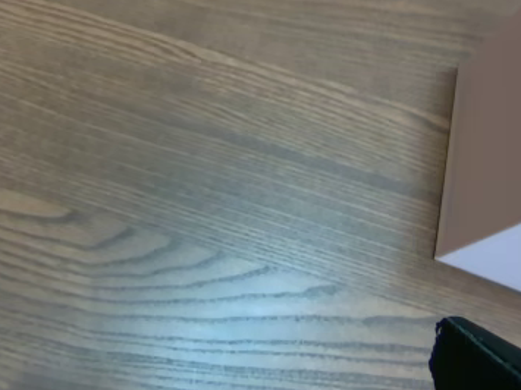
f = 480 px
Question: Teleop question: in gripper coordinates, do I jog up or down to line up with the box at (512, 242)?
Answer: Down.

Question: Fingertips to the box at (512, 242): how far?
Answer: 10.1 inches.

